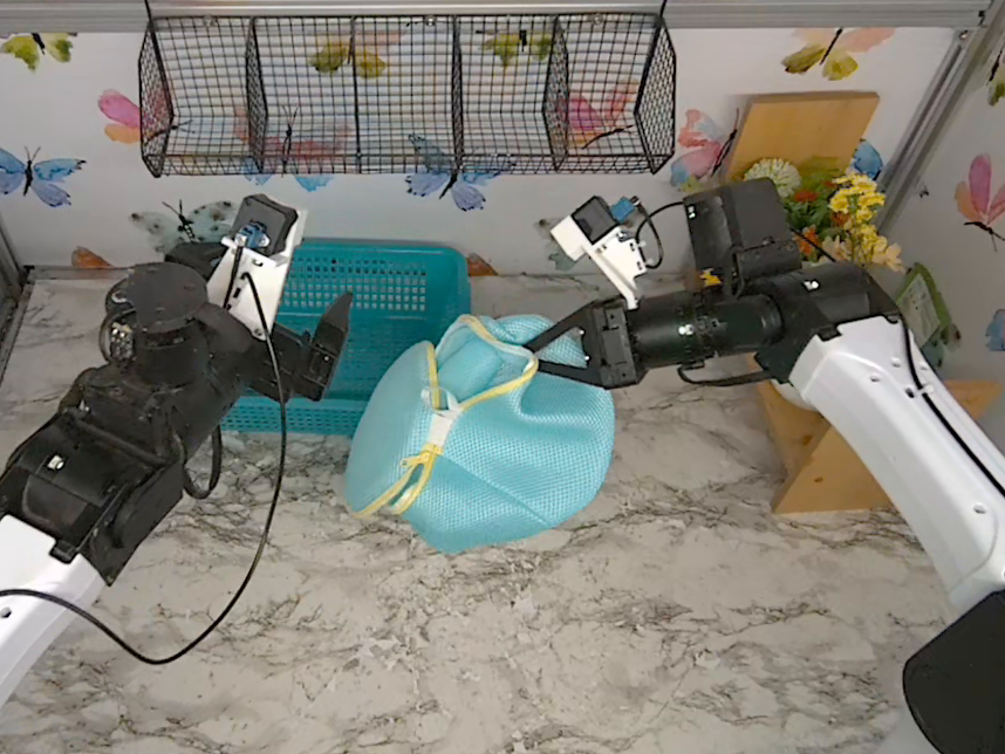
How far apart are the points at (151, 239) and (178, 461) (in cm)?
78.1
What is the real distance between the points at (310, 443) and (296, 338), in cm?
48.2
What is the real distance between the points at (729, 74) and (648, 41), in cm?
14.3
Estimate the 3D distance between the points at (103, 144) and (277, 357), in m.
0.63
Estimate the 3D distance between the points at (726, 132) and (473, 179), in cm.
31.7
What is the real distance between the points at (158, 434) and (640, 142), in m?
0.71
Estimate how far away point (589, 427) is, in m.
0.71
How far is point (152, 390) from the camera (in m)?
0.50
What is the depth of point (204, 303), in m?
0.49
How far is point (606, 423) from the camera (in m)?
0.72
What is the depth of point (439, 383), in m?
0.75
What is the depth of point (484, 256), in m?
1.23
